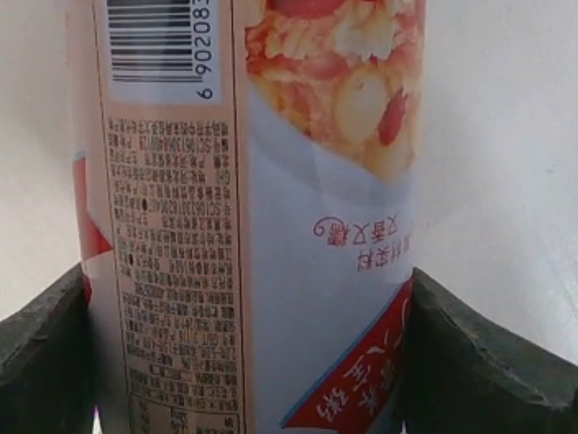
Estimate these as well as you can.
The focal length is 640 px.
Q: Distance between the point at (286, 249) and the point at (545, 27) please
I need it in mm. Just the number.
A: 91
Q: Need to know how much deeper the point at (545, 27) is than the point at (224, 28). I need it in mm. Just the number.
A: 60
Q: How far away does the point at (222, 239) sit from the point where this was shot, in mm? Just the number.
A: 95
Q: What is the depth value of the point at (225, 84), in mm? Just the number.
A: 89
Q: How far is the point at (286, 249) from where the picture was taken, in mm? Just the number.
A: 96
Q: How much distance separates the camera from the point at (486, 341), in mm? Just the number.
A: 100
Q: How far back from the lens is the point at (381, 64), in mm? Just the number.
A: 94
